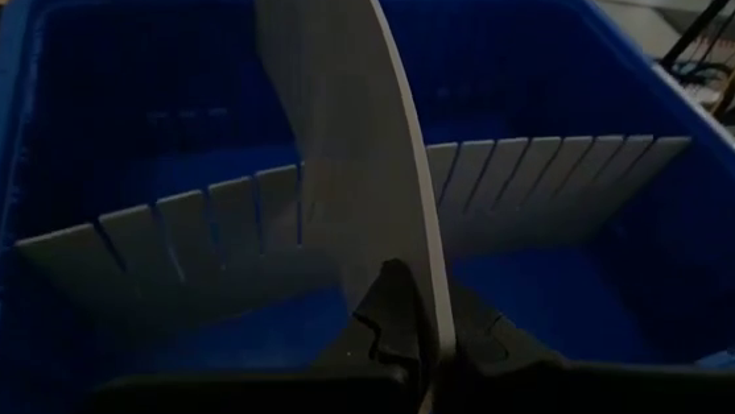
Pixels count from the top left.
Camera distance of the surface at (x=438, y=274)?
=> 3.2 inches
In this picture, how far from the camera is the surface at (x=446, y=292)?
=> 3.1 inches
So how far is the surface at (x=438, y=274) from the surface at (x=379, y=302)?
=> 0.5 inches
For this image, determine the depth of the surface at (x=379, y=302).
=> 3.1 inches
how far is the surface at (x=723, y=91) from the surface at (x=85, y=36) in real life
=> 91.8 inches
